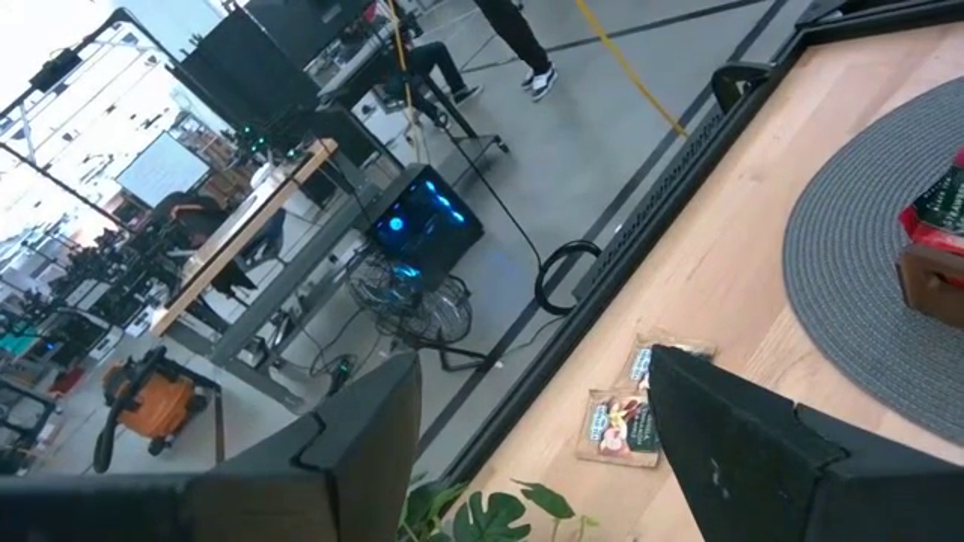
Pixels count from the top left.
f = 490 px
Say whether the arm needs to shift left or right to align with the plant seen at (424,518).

left

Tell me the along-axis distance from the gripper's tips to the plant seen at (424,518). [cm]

17.2cm

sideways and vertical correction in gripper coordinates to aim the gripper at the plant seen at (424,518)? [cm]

5.5cm left, 22.8cm down

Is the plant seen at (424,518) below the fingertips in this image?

yes

